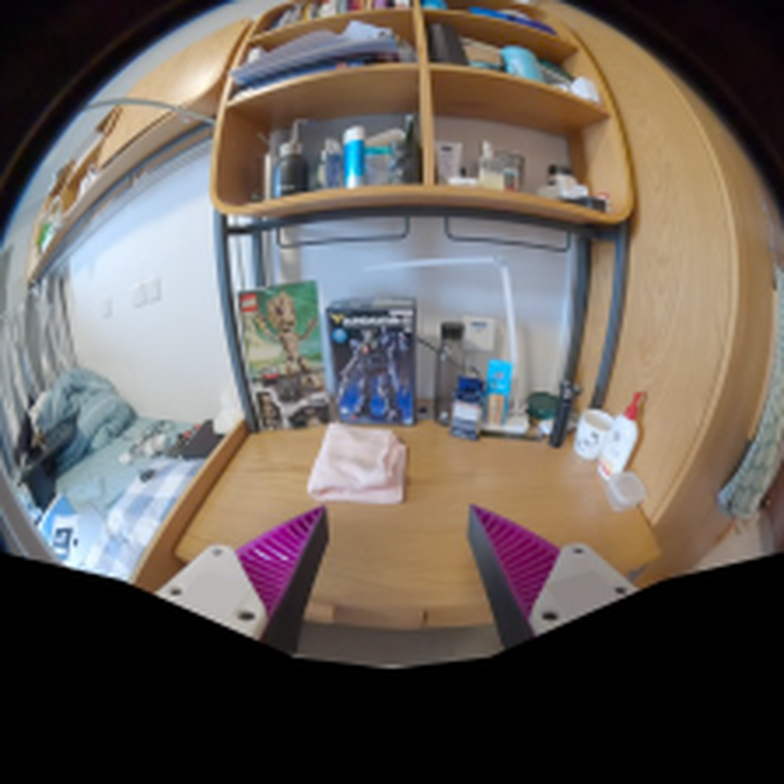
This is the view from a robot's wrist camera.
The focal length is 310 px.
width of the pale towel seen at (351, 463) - 0.179 metres
